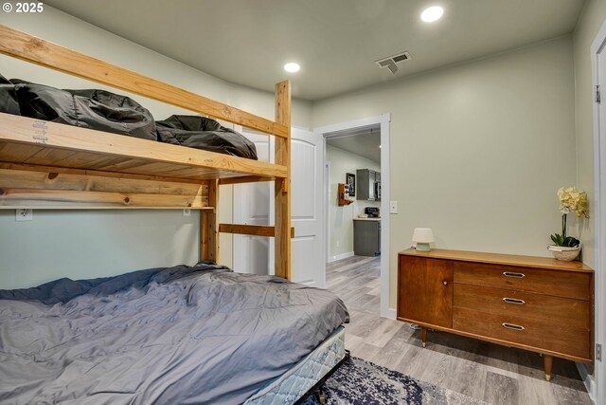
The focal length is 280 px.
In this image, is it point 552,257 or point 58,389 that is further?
point 552,257

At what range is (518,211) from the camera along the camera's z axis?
2350 millimetres

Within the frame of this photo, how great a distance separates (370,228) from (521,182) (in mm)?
4271

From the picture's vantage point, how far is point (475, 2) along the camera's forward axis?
183cm

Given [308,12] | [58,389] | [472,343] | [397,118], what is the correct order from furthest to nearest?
[397,118] > [472,343] > [308,12] > [58,389]

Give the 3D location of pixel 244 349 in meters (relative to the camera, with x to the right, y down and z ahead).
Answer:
(-0.23, 0.59, 1.11)

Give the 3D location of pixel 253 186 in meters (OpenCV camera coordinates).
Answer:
(-0.56, -0.18, 3.14)

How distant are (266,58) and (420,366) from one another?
2868 millimetres

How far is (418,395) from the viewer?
1725 millimetres

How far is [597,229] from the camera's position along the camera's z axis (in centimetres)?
162

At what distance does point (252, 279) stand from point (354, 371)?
99 cm

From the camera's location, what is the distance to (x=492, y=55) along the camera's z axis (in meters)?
2.48

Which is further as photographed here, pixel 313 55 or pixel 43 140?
pixel 313 55

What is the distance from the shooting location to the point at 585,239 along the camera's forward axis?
190cm

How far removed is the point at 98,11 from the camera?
6.36 feet

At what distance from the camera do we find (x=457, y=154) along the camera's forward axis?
2.64 meters

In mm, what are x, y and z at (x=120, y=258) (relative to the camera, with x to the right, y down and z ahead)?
(-1432, 439, 2172)

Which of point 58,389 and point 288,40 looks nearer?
point 58,389

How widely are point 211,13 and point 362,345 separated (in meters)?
2.84

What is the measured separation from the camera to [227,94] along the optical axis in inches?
119

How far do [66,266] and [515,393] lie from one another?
3081 mm

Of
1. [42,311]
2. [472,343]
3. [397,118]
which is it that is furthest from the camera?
[397,118]

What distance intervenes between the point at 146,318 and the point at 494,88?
3.16 meters
